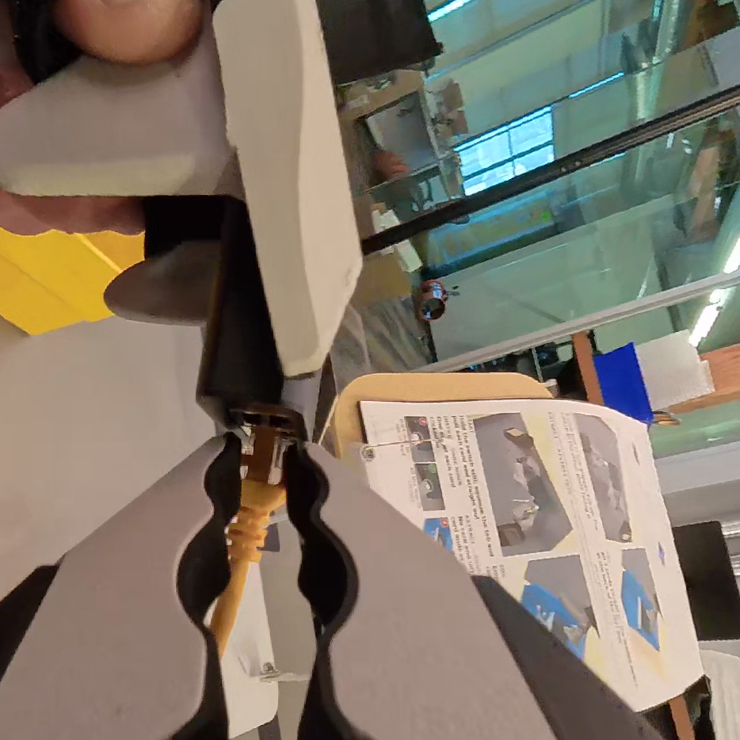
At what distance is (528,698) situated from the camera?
0.07m

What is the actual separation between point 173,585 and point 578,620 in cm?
53.8

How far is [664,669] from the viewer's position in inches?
23.19

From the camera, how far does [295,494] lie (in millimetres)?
121

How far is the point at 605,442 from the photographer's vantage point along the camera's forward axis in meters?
0.67

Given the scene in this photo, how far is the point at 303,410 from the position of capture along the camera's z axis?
0.381ft

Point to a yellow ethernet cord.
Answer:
(258, 474)

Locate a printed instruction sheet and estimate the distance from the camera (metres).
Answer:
(534, 535), 0.562 metres

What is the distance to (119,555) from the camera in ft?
0.28

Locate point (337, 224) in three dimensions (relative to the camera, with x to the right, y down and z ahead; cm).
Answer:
(-0.6, -2.1, 10.8)

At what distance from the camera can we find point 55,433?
16.31 inches

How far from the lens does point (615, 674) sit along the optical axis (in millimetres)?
538

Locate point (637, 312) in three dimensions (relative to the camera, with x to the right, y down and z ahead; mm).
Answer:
(1540, -262, 4288)
